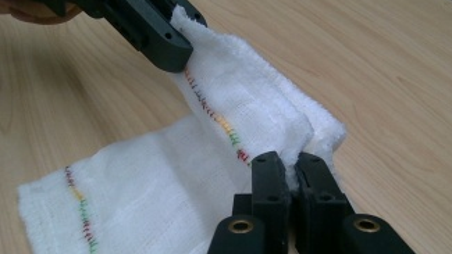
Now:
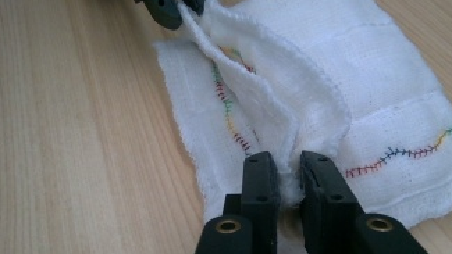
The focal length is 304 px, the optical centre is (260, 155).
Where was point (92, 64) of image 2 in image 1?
out of view
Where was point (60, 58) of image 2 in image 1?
out of view
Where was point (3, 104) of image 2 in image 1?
out of view
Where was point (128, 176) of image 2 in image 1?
out of view
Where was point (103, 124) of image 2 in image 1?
out of view
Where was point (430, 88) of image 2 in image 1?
hidden
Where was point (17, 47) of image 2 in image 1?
out of view
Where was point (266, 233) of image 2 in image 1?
on the gripper
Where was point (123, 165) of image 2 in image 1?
out of view
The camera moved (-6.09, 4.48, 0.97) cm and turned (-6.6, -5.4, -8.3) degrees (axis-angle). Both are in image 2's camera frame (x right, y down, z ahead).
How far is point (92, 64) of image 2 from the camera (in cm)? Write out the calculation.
Same point in image 1: out of view, so can't triangulate
Estimated depth ~ 17.6 cm
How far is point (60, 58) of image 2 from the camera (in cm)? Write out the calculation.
Same point in image 1: out of view, so can't triangulate
Estimated depth ~ 17.7 cm
